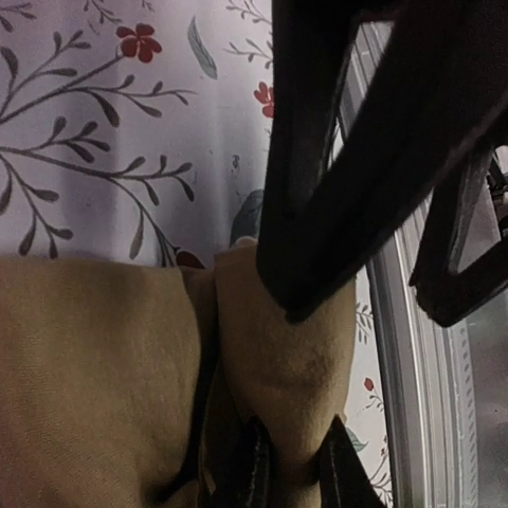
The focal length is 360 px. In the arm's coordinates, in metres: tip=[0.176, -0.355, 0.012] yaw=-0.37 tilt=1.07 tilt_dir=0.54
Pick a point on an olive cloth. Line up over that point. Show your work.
Olive cloth: pixel (121, 376)
Where the gripper would land: (255, 424)
Gap right in the image ≈ -0.048 m
Gap up in the image ≈ 0.016 m
Image right, in the arm's axes = (cos(yaw), sin(yaw)) = (cos(-0.37), sin(-0.37)) = (0.932, -0.362)
Image up, in the arm's axes = (-sin(yaw), cos(yaw)) = (0.362, 0.932)
Move = gap right × image right + gap up × image up = -0.048 × (0.932, -0.362) + 0.016 × (0.362, 0.932) = (-0.039, 0.032) m
New position = tip + move = (0.176, -0.355) + (-0.039, 0.032) = (0.137, -0.323) m
Distance to move = √((-0.039)² + 0.032²) = 0.050 m
Lined up already (within 0.02 m)? 0.050 ≥ 0.02, so no
